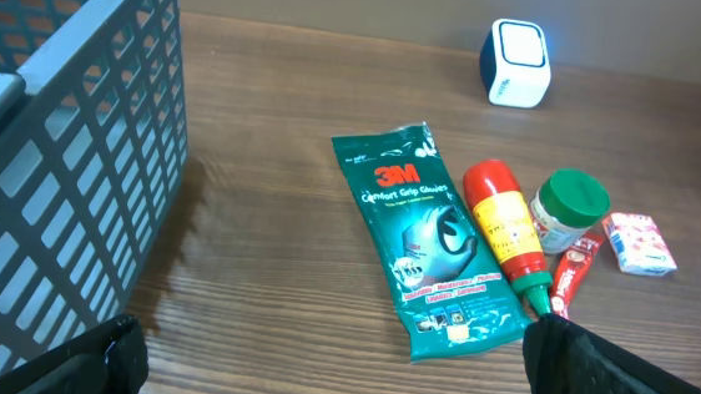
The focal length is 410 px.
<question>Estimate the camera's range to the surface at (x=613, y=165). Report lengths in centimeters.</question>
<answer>Estimated at 60.2 centimeters.</answer>
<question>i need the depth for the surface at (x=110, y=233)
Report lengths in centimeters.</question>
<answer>I'd say 28.8 centimeters.</answer>
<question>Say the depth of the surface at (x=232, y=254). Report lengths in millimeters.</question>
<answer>I'd say 421 millimeters.</answer>
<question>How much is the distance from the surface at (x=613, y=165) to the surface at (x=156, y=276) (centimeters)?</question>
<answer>roughly 62.9 centimeters</answer>
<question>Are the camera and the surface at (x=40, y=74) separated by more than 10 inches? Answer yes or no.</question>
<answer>No.</answer>
